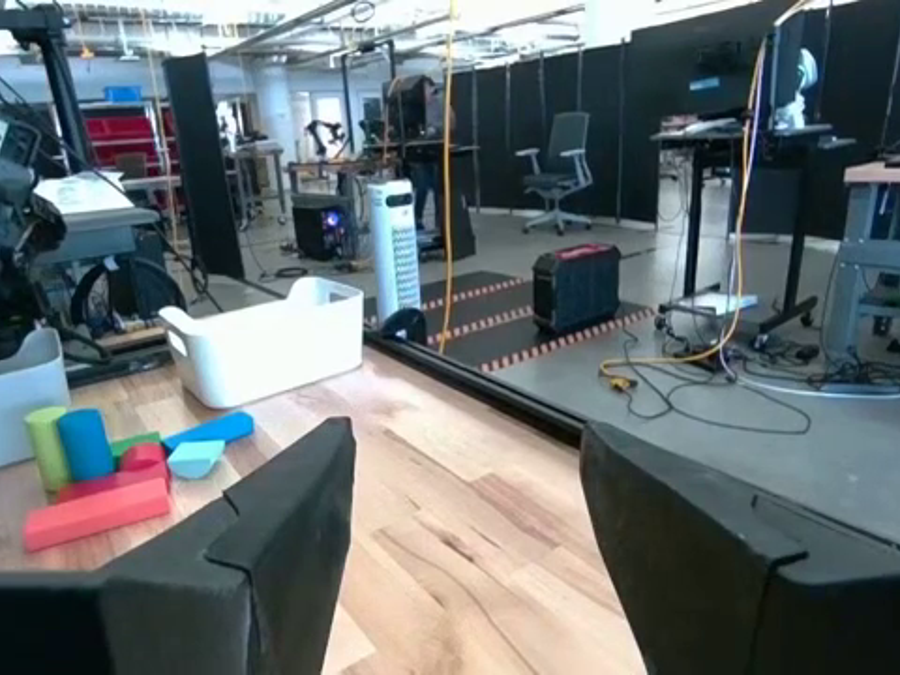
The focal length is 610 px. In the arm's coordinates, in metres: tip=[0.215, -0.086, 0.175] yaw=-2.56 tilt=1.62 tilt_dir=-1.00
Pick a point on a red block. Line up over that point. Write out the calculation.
Red block: pixel (135, 503)
Spot straight below the gripper: below the image
Offset right in the image ~ -0.216 m
Offset up in the image ~ 0.271 m
Image right, in the arm's axes = (cos(yaw), sin(yaw)) = (cos(-2.56), sin(-2.56)) = (-0.836, -0.549)
Image up, in the arm's axes = (-sin(yaw), cos(yaw)) = (0.549, -0.836)
Move = offset right * image right + offset up * image up = -0.216 * (-0.836, -0.549) + 0.271 * (0.549, -0.836) = (0.329, -0.108) m
New position = tip + move = (0.215, -0.086) + (0.329, -0.108) = (0.544, -0.194) m
Distance to move = sqrt(0.329**2 + (-0.108)**2) = 0.346 m
Lined up before the move (within 0.02 m)? 0.346 >= 0.02, so no
